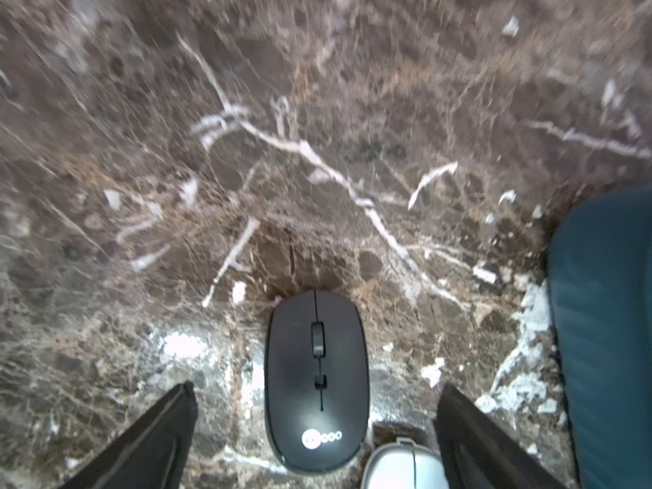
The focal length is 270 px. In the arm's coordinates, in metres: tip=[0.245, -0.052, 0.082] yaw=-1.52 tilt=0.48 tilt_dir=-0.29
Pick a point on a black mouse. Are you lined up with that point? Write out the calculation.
Black mouse: pixel (316, 347)
Going straight down, the gripper lands at: (298, 344)
Gap right in the image ~ 0.009 m
Gap up in the image ~ -0.001 m
Image right, in the arm's axes = (cos(yaw), sin(yaw)) = (cos(-1.52), sin(-1.52)) = (0.051, -0.999)
Image up, in the arm's axes = (-sin(yaw), cos(yaw)) = (0.999, 0.051)
Move = gap right * image right + gap up * image up = 0.009 * (0.051, -0.999) + (-0.001) * (0.999, 0.051) = (-0.001, -0.009) m
Target = tip + move = (0.245, -0.052) + (-0.001, -0.009) = (0.244, -0.061) m
Length of the move = sqrt((-0.001)**2 + (-0.009)**2) = 0.009 m
Lined up (within 0.02 m)? 0.009 < 0.02, so yes
